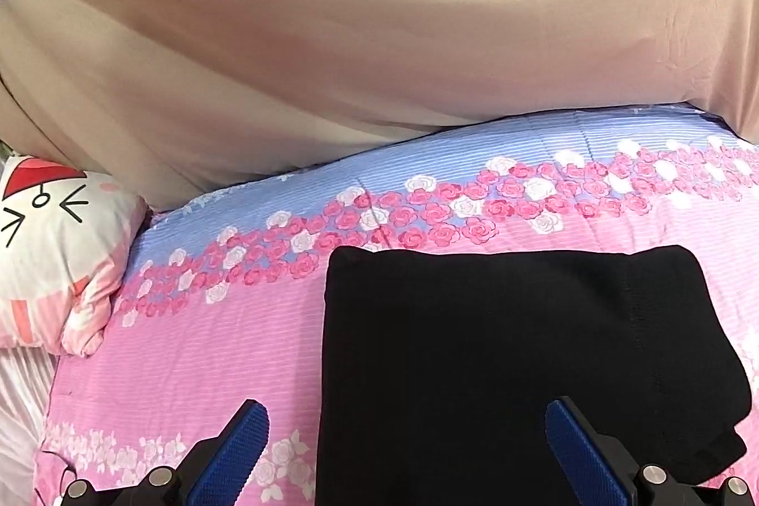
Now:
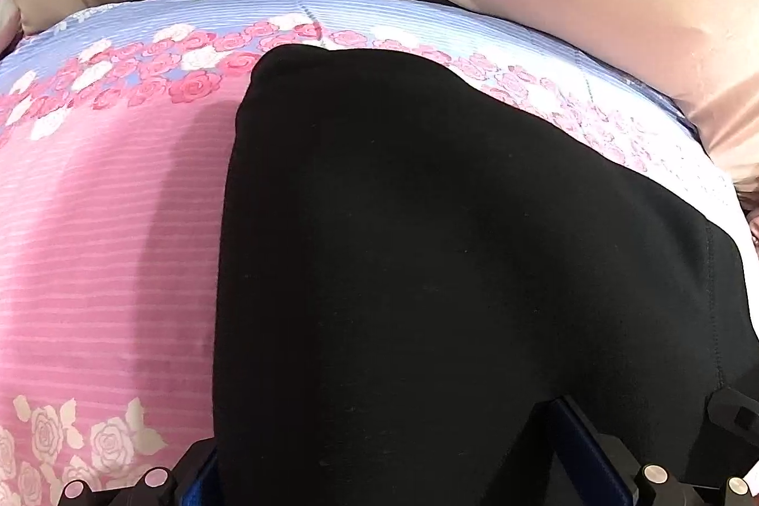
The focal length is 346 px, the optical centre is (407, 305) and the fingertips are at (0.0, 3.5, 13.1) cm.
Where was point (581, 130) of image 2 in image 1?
[575, 201]
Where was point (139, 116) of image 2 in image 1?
[276, 290]
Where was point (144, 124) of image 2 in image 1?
[281, 294]
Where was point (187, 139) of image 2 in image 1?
[308, 302]
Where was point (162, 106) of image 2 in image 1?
[288, 281]
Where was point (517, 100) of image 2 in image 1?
[512, 203]
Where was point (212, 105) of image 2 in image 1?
[317, 278]
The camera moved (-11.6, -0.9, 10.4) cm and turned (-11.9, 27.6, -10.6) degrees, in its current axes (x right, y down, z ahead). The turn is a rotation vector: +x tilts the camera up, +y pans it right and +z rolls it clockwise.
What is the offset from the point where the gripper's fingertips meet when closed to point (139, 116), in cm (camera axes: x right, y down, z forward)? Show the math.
In image 1: (276, 290)
Lens distortion: too large to triangulate
Estimated depth ≈ 12.9 cm
Right of the camera ≈ -15.3 cm
Down from the camera ≈ -10.8 cm
From the fingertips = (right, down, depth) - fingertips = (-15.3, -10.8, 12.9) - (0.0, 3.5, 13.1) = (-15.3, -14.3, -0.2) cm
Between the fingers? no
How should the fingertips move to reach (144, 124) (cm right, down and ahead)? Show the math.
In image 1: (281, 294)
Lens distortion: too large to triangulate
Estimated depth ≈ 12.9 cm
Right of the camera ≈ -14.5 cm
Down from the camera ≈ -10.0 cm
From the fingertips = (right, down, depth) - fingertips = (-14.5, -10.0, 12.9) - (0.0, 3.5, 13.1) = (-14.5, -13.5, -0.2) cm
Between the fingers? no
